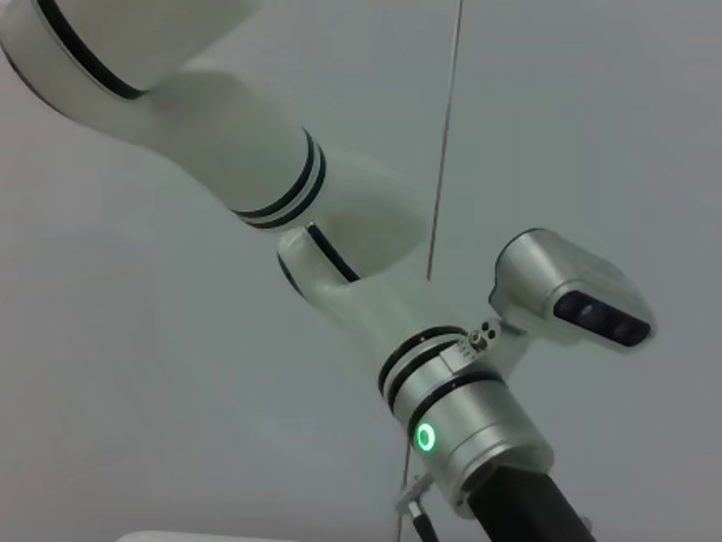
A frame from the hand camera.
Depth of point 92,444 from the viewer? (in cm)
76.9 cm
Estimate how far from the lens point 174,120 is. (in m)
0.438 m
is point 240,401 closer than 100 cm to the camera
Yes
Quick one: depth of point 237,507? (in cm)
77.9 cm
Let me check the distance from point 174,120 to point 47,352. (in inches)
14.9 in
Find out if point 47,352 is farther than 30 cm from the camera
Yes
